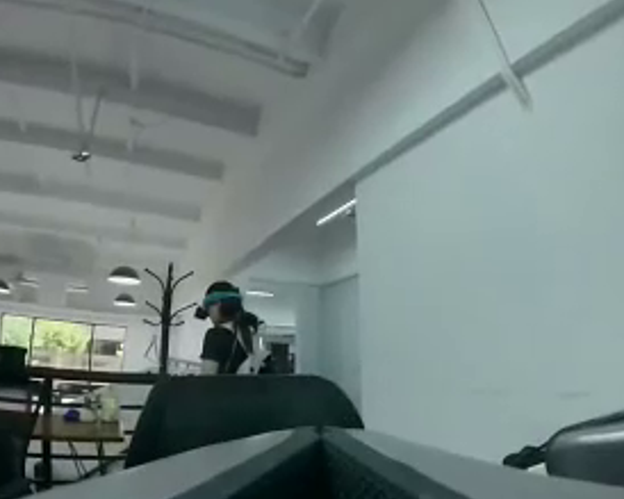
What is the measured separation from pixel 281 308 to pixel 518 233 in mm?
5237

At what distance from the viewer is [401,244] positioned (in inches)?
62.41

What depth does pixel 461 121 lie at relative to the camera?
134.3 cm

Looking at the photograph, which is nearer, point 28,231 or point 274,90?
point 274,90

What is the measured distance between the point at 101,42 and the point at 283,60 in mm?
1886

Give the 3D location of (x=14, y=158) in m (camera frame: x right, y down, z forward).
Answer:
(-4.671, -1.440, 4.400)

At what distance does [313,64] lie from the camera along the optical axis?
9.566ft

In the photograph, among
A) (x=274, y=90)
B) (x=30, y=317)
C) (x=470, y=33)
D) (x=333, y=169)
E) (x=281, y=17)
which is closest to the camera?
(x=470, y=33)

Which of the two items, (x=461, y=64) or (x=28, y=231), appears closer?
(x=461, y=64)

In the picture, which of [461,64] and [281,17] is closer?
[461,64]

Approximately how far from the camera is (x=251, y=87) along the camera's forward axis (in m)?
3.673

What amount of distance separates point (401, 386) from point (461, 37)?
62.34 inches

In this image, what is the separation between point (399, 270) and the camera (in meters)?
1.578

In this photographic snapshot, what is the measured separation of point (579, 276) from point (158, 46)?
3814 mm

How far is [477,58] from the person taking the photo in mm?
1236

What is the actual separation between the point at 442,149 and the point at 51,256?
6602 mm

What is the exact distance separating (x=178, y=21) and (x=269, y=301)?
14.859 ft

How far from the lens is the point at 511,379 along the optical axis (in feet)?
3.238

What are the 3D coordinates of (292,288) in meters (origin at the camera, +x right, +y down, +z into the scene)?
(-0.342, 0.687, 6.066)

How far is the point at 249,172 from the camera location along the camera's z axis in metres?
4.107

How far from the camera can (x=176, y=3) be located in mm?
2298

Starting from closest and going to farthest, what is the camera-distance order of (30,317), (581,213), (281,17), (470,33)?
1. (581,213)
2. (470,33)
3. (281,17)
4. (30,317)

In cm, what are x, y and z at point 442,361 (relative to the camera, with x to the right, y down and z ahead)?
(50.9, 43.6, 125.9)
